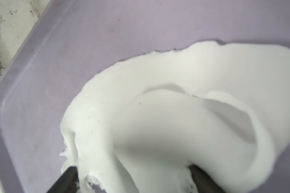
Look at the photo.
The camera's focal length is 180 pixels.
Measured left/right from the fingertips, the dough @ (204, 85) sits 0.04 m right.
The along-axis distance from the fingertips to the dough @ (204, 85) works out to 0.02 m.
